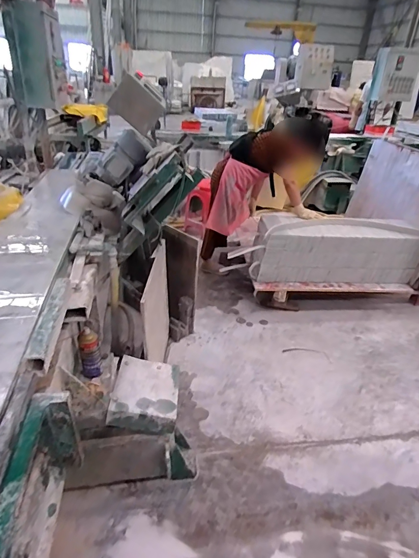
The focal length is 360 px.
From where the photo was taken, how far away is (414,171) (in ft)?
7.809

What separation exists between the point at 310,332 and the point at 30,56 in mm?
2174

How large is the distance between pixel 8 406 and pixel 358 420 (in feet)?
4.641

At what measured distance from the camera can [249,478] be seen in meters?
1.334

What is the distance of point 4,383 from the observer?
2.406ft

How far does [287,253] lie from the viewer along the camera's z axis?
211.4cm

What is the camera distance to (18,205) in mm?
1482

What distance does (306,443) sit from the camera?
1466 millimetres

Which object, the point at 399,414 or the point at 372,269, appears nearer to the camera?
the point at 399,414

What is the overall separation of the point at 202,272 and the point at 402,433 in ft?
5.340

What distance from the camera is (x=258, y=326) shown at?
2145mm

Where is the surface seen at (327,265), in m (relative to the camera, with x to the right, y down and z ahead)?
(0.707, -0.084, 2.167)

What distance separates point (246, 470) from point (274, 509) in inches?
6.42

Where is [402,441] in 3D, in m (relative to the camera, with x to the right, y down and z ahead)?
(0.790, 0.665, 1.478)

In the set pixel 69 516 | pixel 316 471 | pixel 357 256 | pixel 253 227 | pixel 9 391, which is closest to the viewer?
pixel 9 391

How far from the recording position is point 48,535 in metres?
0.736

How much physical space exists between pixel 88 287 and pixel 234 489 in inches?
35.12

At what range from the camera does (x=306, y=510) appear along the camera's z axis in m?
1.244

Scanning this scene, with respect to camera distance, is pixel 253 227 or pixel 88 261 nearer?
pixel 88 261

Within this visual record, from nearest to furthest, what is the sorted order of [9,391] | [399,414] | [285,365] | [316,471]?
[9,391]
[316,471]
[399,414]
[285,365]

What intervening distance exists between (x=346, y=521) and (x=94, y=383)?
0.967 metres

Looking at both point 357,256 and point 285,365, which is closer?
point 285,365

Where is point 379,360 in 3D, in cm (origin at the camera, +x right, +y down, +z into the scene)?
(90.4, 43.4, 191.7)
